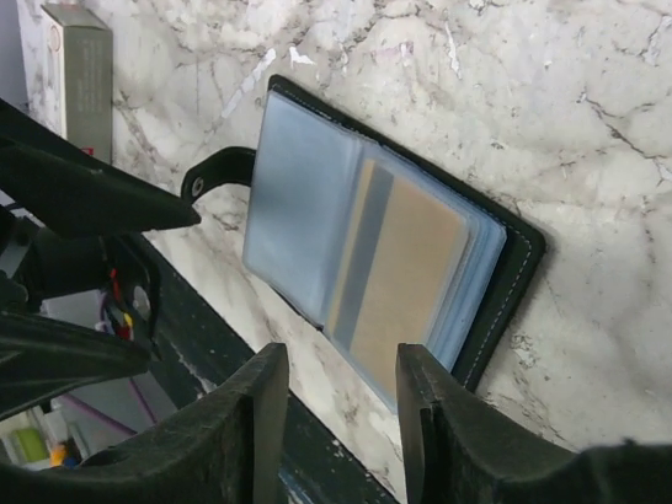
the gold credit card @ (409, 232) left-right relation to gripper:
right
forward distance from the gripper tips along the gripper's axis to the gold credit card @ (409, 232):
0.061 meters
